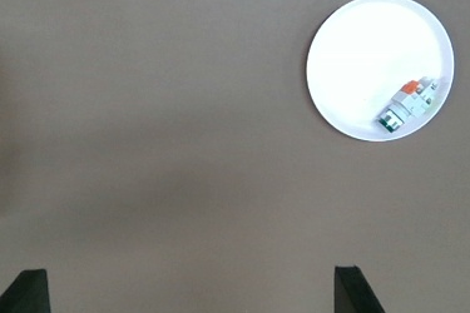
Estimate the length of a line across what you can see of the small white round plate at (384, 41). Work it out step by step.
True span ≈ 18.5 cm
Edge pixels: (307, 68), (454, 68)
Span in the image = 454 - 307 = 147 px
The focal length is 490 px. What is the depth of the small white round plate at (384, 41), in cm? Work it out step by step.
Depth = focal length * true span / span in the image = 490 * 18.5 / 147 = 61.7 cm
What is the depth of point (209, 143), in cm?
64.1
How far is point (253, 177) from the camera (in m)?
0.647
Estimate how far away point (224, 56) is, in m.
0.625
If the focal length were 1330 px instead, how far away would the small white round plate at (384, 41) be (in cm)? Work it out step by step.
Depth = focal length * true span / span in the image = 1330 * 18.5 / 147 = 167.4 cm
